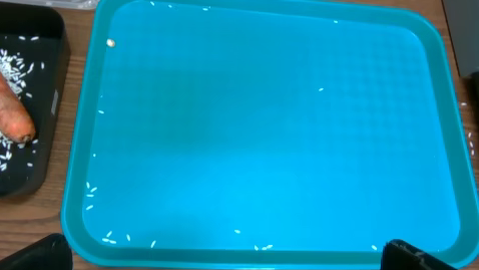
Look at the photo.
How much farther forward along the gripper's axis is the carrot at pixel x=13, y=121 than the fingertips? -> 20.0 centimetres.
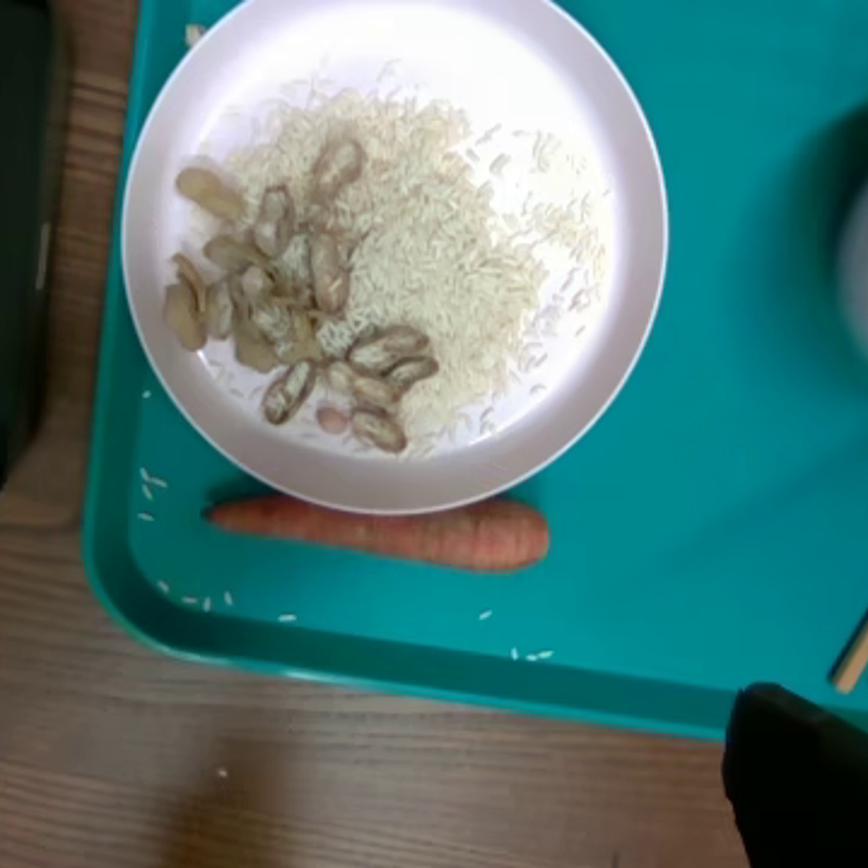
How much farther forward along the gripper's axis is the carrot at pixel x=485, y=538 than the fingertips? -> 17.2 centimetres.
